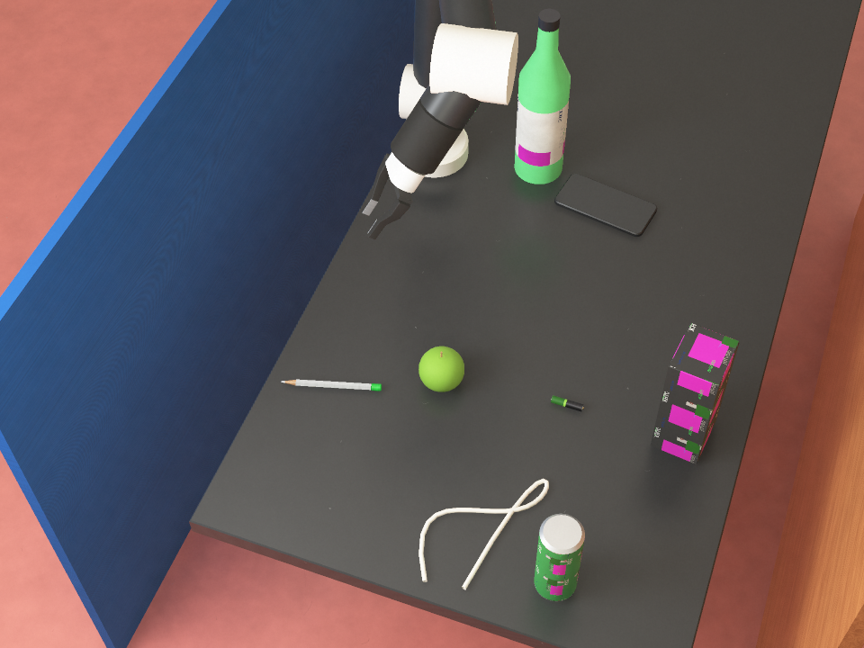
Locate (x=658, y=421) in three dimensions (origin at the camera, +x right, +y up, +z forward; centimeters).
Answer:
(29.4, -12.7, 165.9)

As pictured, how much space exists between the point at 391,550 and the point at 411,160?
1.618 ft

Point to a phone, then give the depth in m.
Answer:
(606, 204), 1.962 m

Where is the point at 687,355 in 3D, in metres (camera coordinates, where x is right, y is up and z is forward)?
(0.314, -0.039, 1.571)

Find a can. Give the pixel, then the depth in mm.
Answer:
(559, 556), 1475 mm

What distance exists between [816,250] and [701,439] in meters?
1.227

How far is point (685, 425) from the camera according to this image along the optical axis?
64.41 inches

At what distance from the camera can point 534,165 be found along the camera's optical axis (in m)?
1.970

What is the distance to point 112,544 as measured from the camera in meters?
2.038

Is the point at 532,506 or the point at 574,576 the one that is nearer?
the point at 574,576

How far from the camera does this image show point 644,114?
209.3 cm

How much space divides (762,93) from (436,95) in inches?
33.28

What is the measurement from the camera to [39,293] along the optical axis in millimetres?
1615

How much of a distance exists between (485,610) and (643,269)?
1.957 ft

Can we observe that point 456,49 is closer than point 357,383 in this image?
Yes

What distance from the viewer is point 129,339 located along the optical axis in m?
1.893

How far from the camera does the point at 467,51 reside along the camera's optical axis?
1447 mm

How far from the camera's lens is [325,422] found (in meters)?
1.738

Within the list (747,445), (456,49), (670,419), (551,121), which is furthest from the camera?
(747,445)
